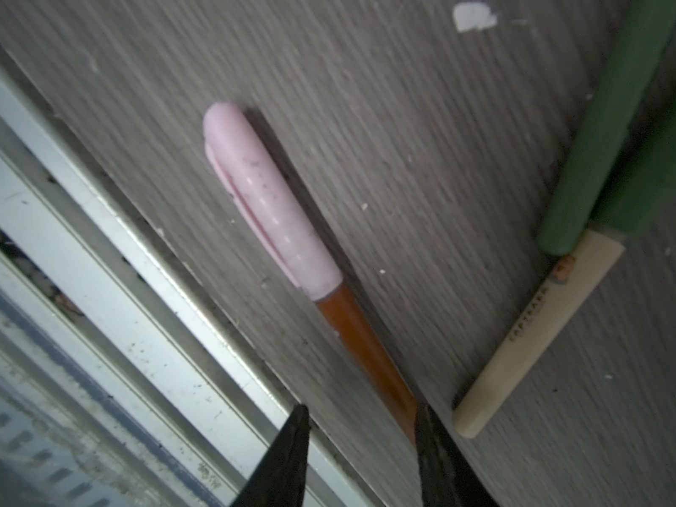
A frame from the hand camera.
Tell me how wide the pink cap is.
I'd estimate 1.6 centimetres.
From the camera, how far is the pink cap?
It's roughly 8.0 centimetres from the lens.
